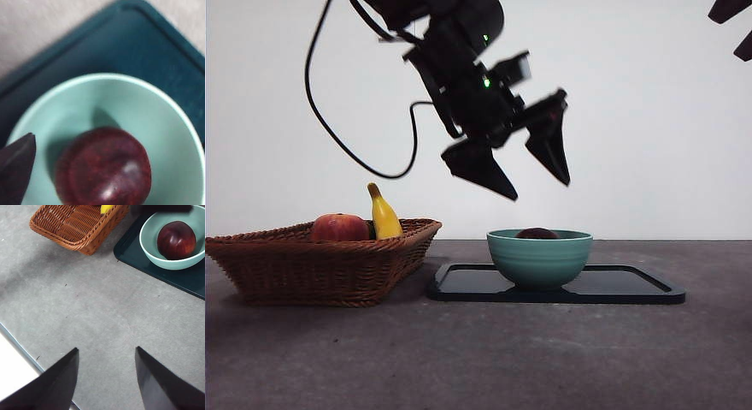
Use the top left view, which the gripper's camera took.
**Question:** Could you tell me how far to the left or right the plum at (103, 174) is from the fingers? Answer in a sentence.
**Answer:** The left/right displacement of the plum at (103, 174) relative to the tool tip is 1.2 centimeters to the left.

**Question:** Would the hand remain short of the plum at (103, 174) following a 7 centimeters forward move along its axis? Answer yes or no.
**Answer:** no

